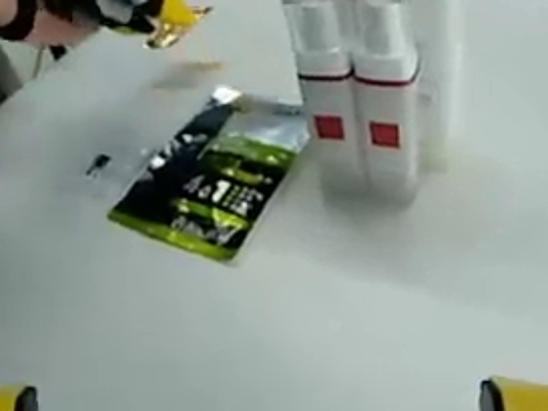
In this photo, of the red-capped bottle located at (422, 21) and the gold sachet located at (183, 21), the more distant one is the gold sachet.
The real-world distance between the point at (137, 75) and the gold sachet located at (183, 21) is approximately 14 cm.
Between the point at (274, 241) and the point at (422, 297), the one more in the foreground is the point at (422, 297).
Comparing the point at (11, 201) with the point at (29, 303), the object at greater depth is the point at (11, 201).
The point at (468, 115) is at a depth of 28 cm.
